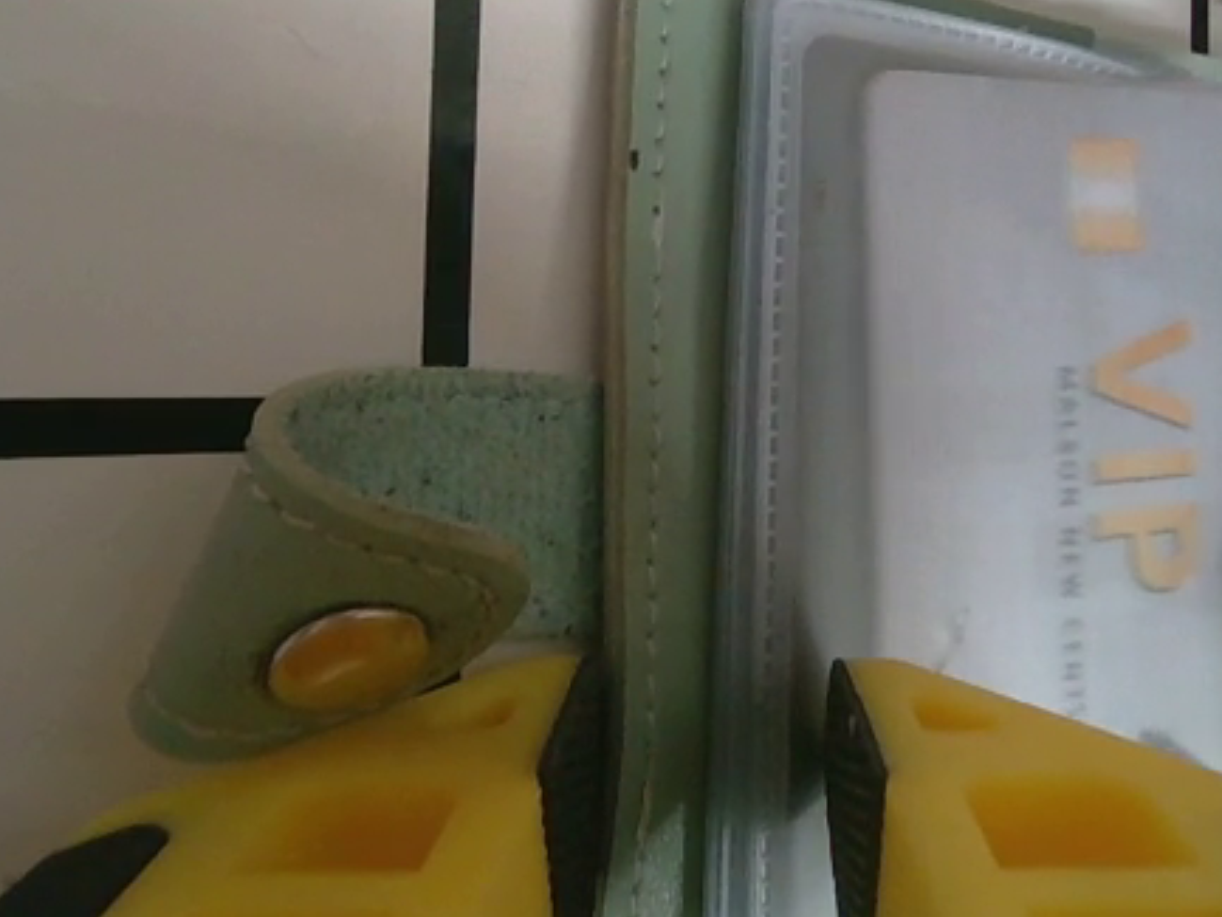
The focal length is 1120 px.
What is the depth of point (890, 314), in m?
0.098
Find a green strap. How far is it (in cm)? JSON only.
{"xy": [354, 554], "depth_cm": 7.9}
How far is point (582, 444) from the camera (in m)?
0.094
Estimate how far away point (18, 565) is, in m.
0.074
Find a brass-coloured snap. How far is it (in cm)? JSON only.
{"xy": [342, 656], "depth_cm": 7.9}
